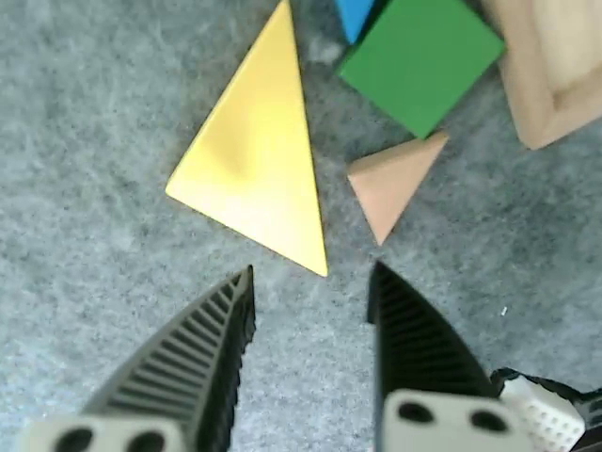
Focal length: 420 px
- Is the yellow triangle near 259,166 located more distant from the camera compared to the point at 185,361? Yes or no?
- yes
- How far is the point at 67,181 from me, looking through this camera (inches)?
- 5.5 inches
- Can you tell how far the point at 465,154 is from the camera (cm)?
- 15.4 centimetres
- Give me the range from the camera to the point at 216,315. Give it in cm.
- 10.2 centimetres
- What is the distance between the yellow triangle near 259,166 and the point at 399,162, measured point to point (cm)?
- 4.7 centimetres
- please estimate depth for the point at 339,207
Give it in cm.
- 15.9 centimetres
